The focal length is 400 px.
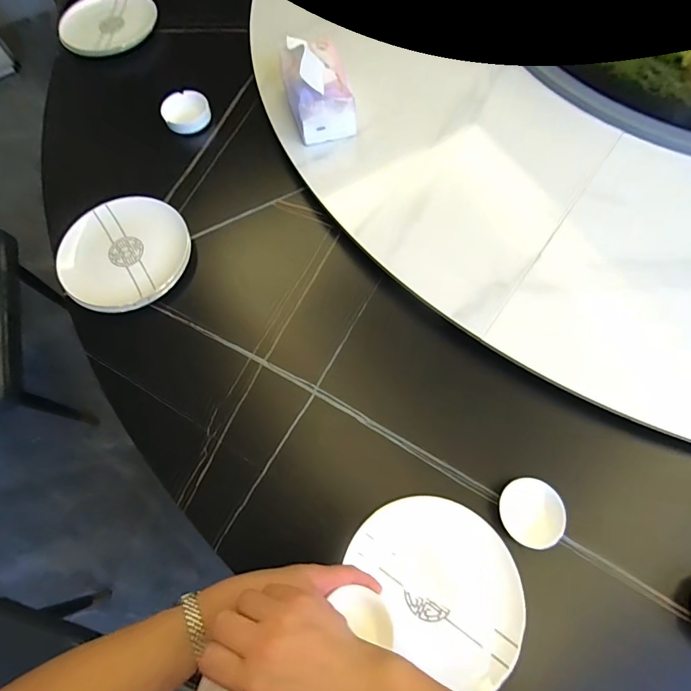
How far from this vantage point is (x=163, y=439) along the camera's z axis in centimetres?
53.5

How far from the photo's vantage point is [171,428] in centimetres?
54.4

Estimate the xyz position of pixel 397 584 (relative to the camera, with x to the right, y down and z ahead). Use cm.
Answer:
(5.9, 27.3, 45.5)

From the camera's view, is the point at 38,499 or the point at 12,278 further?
the point at 38,499

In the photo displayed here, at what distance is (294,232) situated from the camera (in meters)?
0.67

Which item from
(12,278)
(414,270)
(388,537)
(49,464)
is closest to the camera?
(388,537)

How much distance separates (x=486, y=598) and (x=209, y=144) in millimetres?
831

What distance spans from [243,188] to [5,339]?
2.530 ft

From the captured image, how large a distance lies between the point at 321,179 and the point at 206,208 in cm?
20.2

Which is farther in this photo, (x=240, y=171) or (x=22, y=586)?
(x=22, y=586)

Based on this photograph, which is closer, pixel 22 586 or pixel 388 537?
pixel 388 537

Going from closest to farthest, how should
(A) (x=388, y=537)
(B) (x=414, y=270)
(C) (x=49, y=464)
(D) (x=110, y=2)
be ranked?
1. (A) (x=388, y=537)
2. (B) (x=414, y=270)
3. (D) (x=110, y=2)
4. (C) (x=49, y=464)

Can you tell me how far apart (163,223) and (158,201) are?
0.05 meters

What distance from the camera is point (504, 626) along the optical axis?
0.43m

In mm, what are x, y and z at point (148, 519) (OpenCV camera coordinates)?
(-586, 516, 1182)

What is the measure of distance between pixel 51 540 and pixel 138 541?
0.35 m

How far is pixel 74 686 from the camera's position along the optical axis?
26.6cm

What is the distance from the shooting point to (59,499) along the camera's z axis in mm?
1258

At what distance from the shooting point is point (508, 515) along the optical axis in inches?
18.51

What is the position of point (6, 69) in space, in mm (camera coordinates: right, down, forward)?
(-1625, -1324, 1910)

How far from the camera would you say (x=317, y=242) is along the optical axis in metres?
0.67

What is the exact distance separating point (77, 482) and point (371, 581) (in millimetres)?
1215

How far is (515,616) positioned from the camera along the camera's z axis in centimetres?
43.3
